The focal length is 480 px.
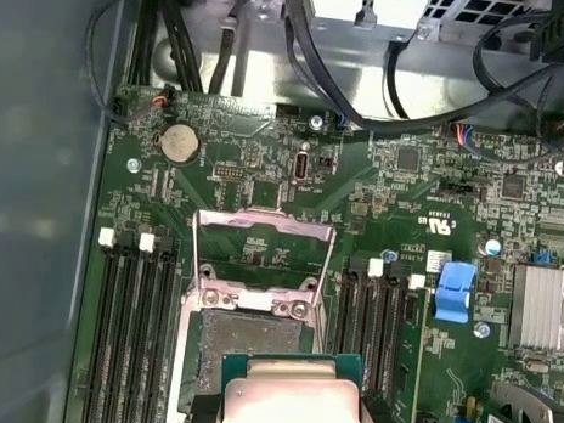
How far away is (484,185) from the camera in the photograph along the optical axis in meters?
0.26

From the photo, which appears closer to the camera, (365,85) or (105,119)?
(105,119)

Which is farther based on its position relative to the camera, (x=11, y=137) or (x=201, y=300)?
(x=201, y=300)

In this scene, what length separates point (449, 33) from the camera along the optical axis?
0.946ft

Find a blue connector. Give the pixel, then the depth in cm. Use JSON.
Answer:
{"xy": [458, 289], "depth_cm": 25.4}

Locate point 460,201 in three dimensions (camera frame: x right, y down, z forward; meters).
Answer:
(0.095, -0.005, 0.263)

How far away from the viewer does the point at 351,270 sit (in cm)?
24.7

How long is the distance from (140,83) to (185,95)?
3.3 centimetres

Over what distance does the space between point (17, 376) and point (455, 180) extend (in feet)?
0.76

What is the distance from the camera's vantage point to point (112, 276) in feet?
0.81

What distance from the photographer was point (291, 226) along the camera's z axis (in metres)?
0.25

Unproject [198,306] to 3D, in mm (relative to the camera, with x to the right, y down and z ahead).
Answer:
(-43, 49, 248)

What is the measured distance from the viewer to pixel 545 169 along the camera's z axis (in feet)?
0.87

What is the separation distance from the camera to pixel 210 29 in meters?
0.28

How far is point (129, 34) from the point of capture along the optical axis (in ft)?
0.89

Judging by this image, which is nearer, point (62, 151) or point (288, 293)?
point (62, 151)

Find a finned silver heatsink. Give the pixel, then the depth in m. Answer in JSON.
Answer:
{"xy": [563, 308], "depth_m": 0.249}

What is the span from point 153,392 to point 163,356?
1.8cm

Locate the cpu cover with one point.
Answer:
(263,224)

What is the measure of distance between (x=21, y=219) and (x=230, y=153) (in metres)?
0.11
